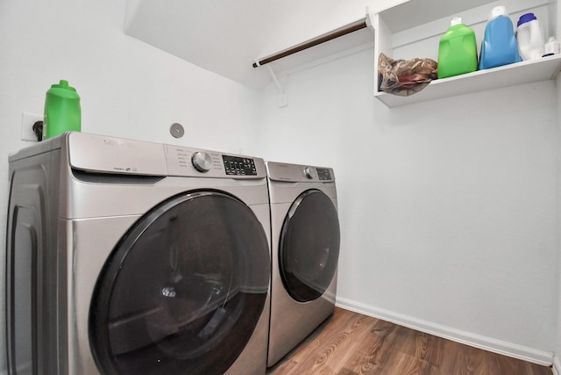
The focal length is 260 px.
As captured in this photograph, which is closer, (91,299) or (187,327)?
(91,299)

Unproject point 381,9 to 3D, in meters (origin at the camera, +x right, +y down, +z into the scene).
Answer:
(0.57, -1.00, 1.44)

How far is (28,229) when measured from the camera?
31.9 inches

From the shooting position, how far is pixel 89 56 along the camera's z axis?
1.32 m

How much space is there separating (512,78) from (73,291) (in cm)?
186

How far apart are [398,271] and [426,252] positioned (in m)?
0.21

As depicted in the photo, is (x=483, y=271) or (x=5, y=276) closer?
(x=5, y=276)

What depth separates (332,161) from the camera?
191cm

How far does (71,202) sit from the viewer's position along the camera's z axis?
58cm

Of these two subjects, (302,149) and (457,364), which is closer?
(457,364)

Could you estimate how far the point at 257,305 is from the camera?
1010mm

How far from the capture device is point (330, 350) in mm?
1315

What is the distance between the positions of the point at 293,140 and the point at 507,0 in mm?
1441

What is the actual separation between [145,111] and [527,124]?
6.77 feet

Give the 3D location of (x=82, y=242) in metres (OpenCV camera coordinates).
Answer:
(-0.45, 0.13, 0.59)

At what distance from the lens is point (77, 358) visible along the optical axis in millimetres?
584

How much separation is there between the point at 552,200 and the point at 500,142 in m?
0.35

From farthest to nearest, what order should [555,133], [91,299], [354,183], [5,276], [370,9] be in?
[354,183] → [370,9] → [555,133] → [5,276] → [91,299]

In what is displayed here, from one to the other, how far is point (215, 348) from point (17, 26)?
1555mm

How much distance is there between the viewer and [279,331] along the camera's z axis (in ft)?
3.87

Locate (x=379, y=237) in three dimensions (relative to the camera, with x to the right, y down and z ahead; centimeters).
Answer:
(66, 33, 170)

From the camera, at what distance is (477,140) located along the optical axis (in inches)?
55.1

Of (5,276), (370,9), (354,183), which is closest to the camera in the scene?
(5,276)
